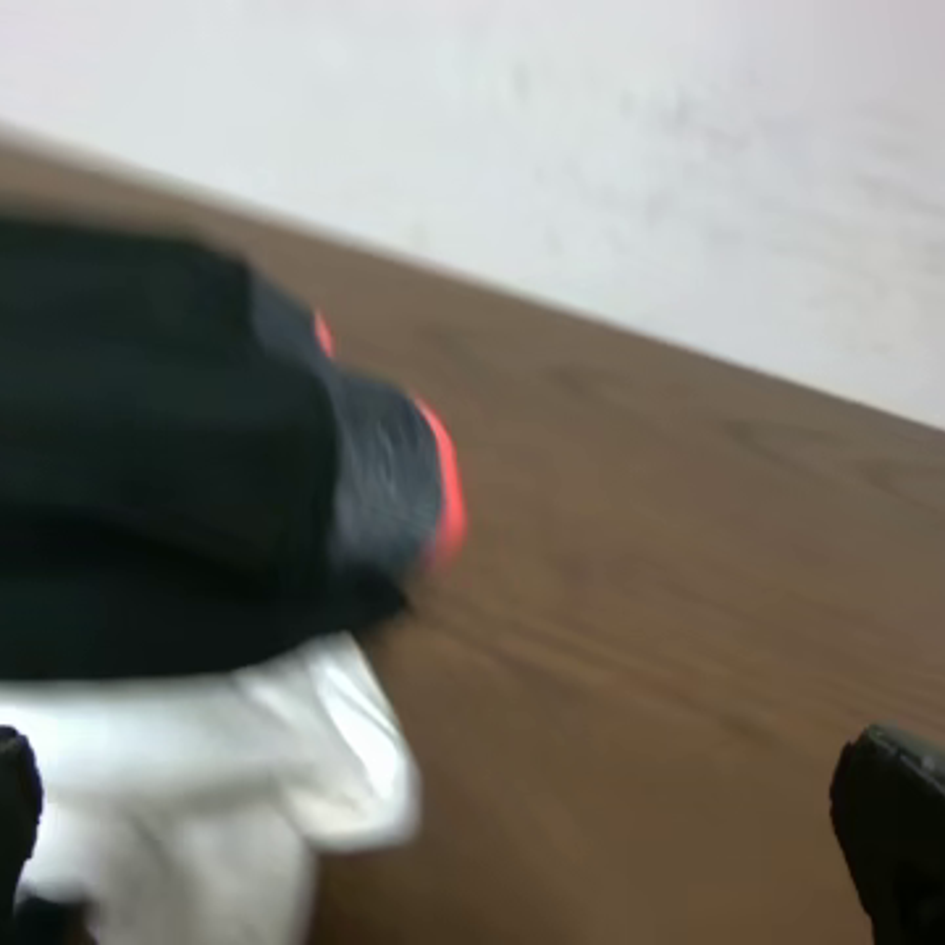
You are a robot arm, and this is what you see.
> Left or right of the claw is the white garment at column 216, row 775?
left
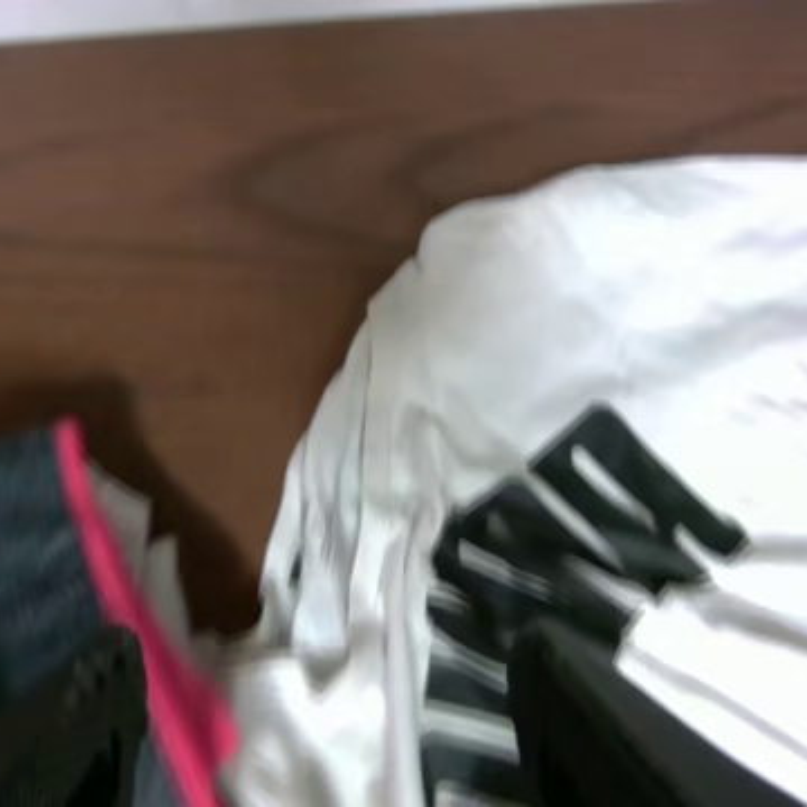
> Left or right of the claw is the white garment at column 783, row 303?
right
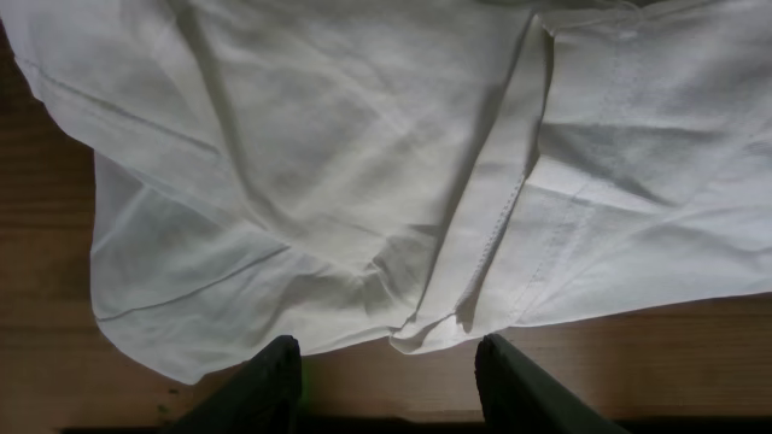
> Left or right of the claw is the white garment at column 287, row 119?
left
